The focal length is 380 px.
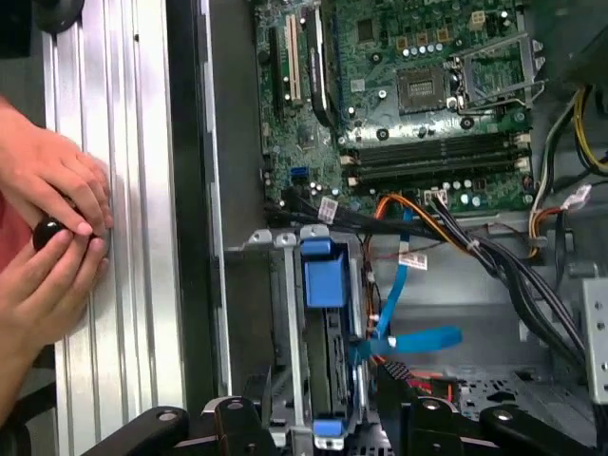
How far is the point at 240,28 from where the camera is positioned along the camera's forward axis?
0.337m

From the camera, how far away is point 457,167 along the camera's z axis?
330 mm

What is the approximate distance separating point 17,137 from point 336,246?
40.9 centimetres

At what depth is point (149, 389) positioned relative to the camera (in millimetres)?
429

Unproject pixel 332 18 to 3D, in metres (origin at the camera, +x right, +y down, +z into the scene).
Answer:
(0.029, -0.206, 0.358)

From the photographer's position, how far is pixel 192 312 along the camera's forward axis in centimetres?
22.6

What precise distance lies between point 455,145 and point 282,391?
0.257 metres

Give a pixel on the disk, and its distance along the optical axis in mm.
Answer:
(325, 286), 224 mm

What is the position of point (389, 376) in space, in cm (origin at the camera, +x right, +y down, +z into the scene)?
(3.4, 5.5, 14.5)

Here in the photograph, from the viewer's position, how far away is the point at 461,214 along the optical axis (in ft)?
1.120

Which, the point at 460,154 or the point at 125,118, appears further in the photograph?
the point at 125,118

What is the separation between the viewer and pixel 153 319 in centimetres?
43.1

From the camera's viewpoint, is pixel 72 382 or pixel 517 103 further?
pixel 72 382

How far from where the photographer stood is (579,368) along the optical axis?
8.45 inches

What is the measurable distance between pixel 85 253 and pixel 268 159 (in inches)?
9.14

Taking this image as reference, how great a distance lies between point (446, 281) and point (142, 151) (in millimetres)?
366

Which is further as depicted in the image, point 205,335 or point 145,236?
point 145,236

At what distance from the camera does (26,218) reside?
1.394 ft
